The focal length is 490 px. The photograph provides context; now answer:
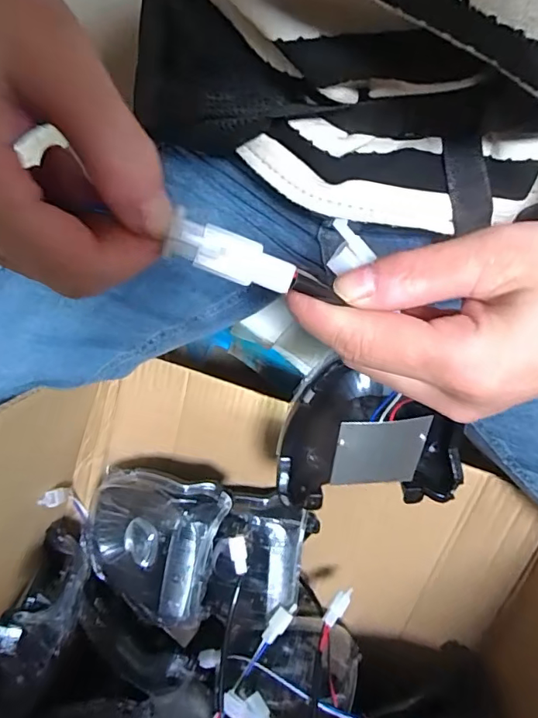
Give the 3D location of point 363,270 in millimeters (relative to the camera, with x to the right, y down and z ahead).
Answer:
(30, -28, 155)

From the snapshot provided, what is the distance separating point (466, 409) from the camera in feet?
0.53

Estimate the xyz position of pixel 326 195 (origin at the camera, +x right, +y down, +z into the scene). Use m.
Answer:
(0.034, -0.096, 0.288)

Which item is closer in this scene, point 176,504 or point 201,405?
point 176,504

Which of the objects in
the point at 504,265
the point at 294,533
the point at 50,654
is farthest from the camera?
the point at 294,533

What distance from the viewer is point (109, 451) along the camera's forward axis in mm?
476

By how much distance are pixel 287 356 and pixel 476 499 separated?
20.5cm

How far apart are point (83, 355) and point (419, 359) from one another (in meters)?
0.28

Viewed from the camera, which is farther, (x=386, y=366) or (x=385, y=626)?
(x=385, y=626)

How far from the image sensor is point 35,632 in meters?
0.35

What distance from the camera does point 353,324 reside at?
15.2 cm

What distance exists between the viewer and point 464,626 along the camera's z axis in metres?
0.44

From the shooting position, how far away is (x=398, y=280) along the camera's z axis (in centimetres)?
15.1

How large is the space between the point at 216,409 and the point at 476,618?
0.30 metres

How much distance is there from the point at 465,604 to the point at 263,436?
0.770 ft

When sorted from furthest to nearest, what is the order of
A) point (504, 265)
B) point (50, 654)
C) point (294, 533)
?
point (294, 533) > point (50, 654) > point (504, 265)

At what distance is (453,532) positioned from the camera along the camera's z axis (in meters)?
0.43

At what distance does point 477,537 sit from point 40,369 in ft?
1.25

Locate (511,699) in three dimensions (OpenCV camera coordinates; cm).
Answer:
(18.9, 26.5, 38.2)

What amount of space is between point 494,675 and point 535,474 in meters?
0.19

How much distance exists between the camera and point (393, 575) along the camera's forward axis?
462 mm

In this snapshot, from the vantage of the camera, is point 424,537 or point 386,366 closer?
point 386,366

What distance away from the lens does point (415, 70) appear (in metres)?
0.23
